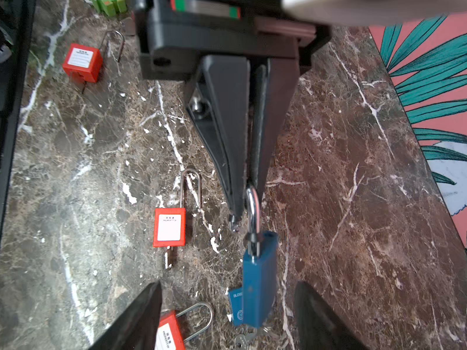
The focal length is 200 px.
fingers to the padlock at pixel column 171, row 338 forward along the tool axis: 6.1 cm.
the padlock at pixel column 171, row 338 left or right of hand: Left.
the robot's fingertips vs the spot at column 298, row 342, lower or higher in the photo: Higher.
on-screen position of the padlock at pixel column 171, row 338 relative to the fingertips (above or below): Below.
